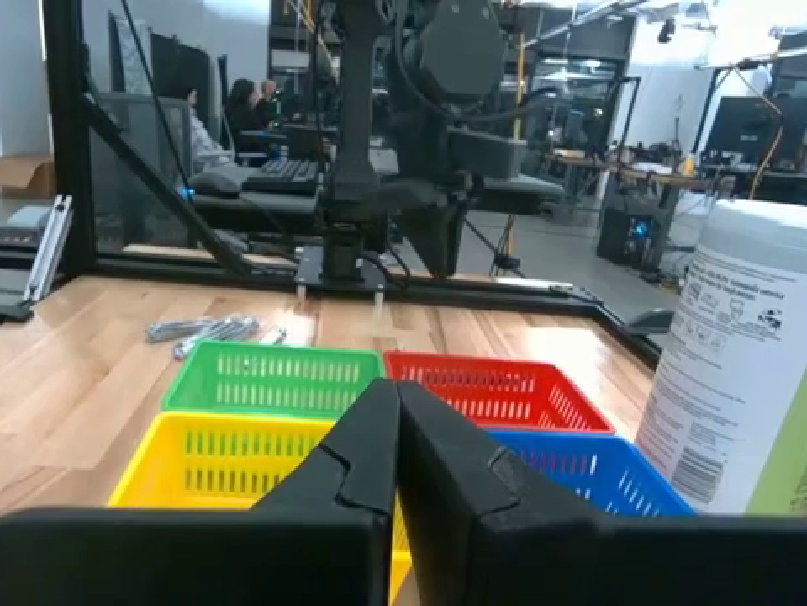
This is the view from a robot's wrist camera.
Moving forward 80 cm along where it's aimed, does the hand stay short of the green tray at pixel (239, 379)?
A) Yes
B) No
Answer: B) No
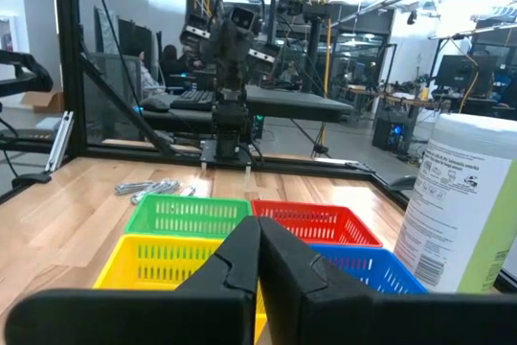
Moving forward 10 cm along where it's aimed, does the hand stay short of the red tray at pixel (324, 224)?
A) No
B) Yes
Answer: B) Yes
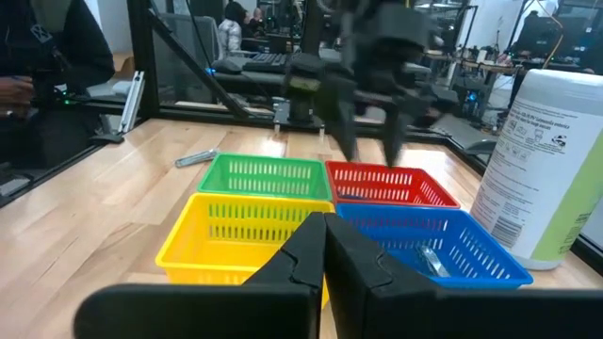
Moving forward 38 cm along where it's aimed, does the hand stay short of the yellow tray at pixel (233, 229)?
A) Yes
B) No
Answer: B) No
